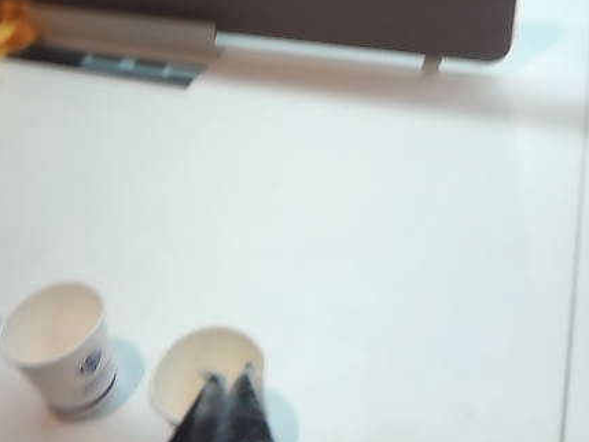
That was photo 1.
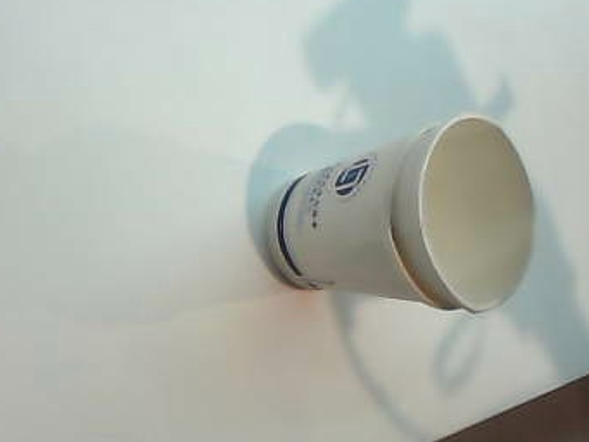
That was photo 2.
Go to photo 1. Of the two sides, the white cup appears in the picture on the left.
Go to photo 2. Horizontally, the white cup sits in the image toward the right.
